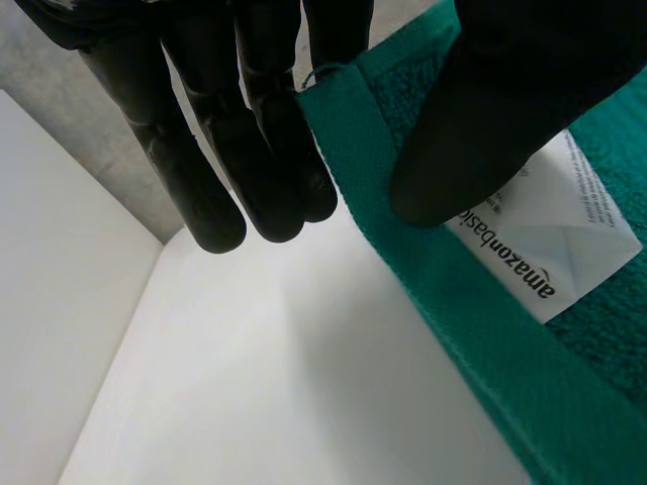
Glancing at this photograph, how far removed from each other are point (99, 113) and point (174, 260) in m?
0.233

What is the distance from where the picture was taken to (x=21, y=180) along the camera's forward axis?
446 millimetres

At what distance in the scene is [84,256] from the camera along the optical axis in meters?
0.457

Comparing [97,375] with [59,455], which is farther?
[97,375]

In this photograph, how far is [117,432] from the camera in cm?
28.3

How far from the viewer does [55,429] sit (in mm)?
309

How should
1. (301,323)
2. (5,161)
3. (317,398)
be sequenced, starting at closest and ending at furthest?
(317,398) < (301,323) < (5,161)

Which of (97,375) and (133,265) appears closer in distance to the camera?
(97,375)

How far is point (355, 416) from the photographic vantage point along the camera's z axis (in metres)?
0.176

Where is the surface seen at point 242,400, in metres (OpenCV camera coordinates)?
(-0.048, 0.090, 0.230)

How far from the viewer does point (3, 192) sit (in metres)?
0.413

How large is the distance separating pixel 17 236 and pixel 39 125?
0.744 ft

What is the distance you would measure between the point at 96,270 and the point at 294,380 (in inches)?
13.78

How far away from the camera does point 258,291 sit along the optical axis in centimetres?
32.4

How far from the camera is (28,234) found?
40.7 cm

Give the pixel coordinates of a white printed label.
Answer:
(551, 232)

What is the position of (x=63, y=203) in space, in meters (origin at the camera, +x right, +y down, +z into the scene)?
(-0.320, -0.052, 0.482)

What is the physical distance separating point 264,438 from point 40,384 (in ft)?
0.780
